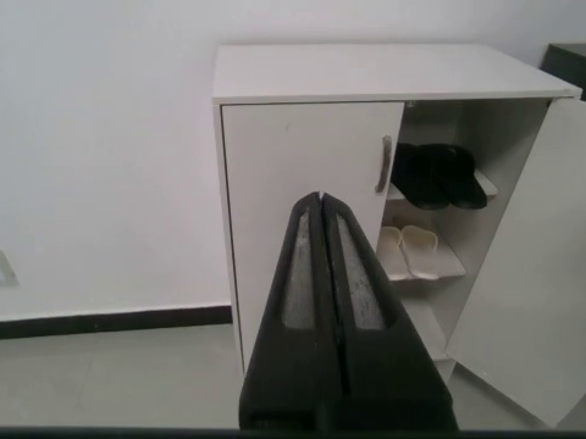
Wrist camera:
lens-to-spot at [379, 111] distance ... 515 mm.
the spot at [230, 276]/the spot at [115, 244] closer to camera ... The spot at [230, 276].
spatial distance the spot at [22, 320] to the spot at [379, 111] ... 1025 mm.
